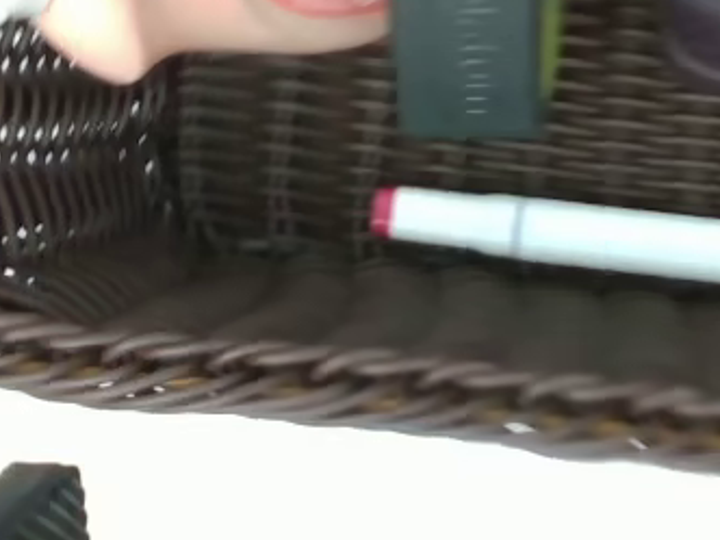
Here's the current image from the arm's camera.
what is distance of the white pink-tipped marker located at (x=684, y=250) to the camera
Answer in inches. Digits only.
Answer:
12
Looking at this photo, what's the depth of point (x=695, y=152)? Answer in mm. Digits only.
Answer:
329
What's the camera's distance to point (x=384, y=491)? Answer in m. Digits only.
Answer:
0.35
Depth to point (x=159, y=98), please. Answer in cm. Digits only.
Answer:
35
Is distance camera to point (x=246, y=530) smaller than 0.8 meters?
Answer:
Yes.
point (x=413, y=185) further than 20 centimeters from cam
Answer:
Yes.
